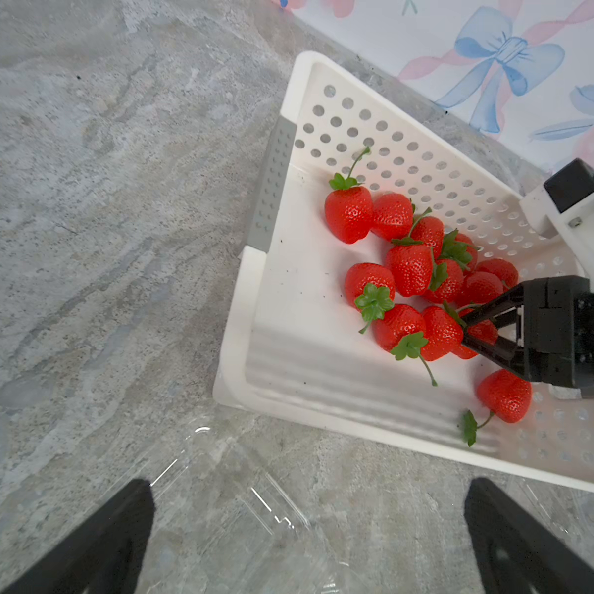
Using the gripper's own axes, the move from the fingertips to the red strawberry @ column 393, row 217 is 69 mm to the right, 22 mm up and 215 mm forward.
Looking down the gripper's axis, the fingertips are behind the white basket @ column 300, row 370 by 126 mm.
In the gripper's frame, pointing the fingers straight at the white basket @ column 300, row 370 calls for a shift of 7 mm to the left and 57 mm down.
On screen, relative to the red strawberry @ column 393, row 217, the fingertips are lower.
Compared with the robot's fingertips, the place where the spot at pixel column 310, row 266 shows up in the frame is higher.
